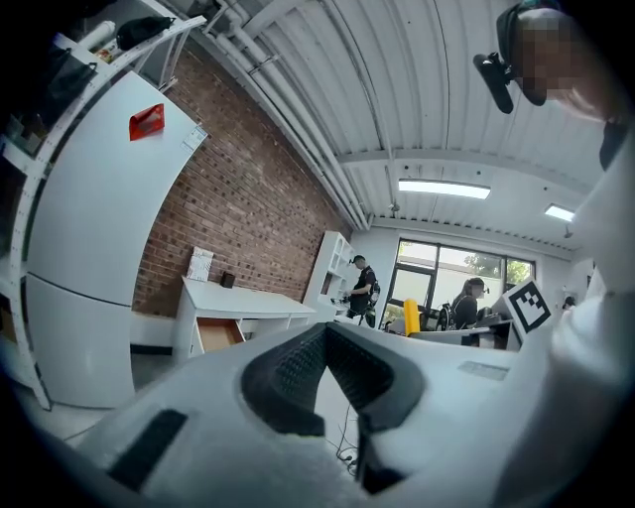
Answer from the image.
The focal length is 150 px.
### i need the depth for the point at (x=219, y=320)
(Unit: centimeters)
Approximately 88.1cm.

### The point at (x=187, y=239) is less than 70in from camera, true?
yes

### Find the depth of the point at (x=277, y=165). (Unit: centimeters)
The camera is 159.6cm from the point at (x=277, y=165).

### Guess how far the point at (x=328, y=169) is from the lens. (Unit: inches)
Looks like 78.2in.

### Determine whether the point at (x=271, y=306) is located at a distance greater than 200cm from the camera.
no

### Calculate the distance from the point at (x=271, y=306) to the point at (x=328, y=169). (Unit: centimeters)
Just about 190.5cm.

